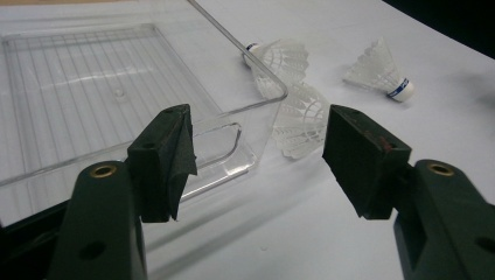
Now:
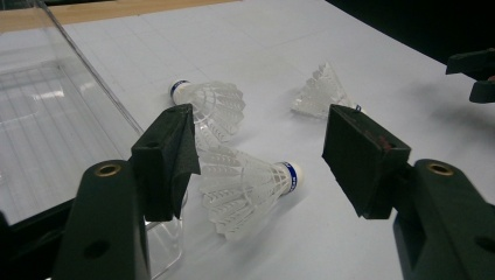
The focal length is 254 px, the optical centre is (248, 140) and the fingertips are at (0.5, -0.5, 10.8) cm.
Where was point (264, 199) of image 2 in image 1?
[321, 139]
